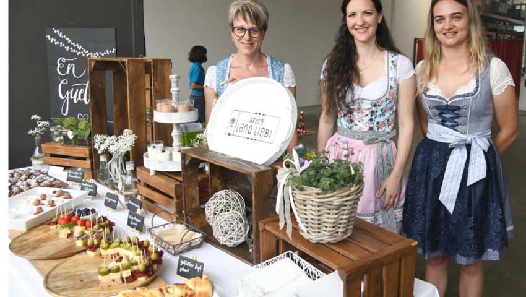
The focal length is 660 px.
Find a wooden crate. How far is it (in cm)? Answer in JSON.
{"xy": [130, 99], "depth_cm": 284.6}
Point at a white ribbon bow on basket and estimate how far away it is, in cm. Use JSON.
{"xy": [287, 193], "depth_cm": 190.5}
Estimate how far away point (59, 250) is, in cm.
227.5
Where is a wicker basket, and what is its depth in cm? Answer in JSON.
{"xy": [327, 212], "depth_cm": 184.4}
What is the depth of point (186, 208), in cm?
239.9
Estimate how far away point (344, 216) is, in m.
1.863
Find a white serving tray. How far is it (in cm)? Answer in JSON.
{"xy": [253, 120], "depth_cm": 231.2}
